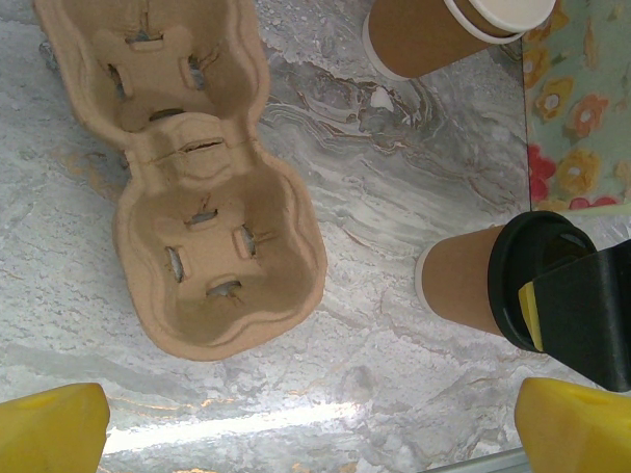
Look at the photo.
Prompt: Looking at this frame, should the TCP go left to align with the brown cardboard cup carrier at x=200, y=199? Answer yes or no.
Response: Yes

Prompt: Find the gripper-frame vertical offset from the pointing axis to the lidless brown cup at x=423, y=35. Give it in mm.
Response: 84mm up.

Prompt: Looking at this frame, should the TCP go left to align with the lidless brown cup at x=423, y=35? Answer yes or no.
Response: No

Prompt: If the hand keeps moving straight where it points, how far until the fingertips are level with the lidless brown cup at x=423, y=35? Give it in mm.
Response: Approx. 225mm.

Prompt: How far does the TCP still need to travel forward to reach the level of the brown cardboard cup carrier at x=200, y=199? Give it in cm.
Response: Roughly 14.5cm.

